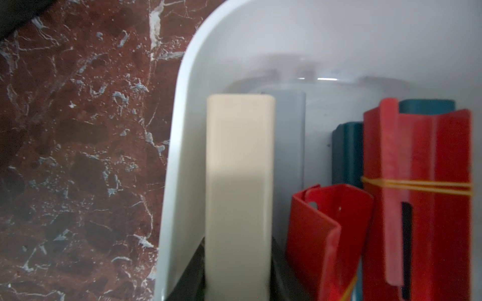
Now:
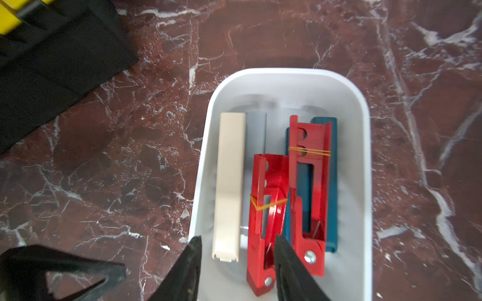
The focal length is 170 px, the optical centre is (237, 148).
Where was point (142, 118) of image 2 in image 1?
[72, 105]
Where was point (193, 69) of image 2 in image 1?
[156, 13]
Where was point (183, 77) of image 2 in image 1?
[139, 28]
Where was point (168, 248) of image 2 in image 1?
out of view
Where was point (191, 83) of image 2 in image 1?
[154, 39]
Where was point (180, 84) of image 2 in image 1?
[135, 42]
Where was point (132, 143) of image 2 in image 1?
[57, 149]
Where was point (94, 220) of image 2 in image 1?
[3, 282]
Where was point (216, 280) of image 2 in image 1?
out of view
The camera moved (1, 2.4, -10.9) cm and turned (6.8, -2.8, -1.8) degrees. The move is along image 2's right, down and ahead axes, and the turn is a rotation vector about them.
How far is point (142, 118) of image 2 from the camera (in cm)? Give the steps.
In image 1: (72, 105)
Lens distortion: small
Without the rotation = (72, 105) rotated by (-6.8, 2.8, 1.8) degrees = (92, 123)
Parallax in x = 92 - 142 = -50 px
Pixels from centre = 92 - 237 = -145 px
Depth = (focal length · move right - pixels from centre · move ahead) / parallax = (170 · 1 - (-145) · (-10.9)) / (-50) = (170 - 1580.5) / (-50) = -1410.5 / (-50) = 28.2 cm
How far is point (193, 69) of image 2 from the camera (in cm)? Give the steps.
In image 1: (156, 13)
Lens distortion: small, but non-square pixels can throw off triangulation
Estimated depth ≈ 28.1 cm
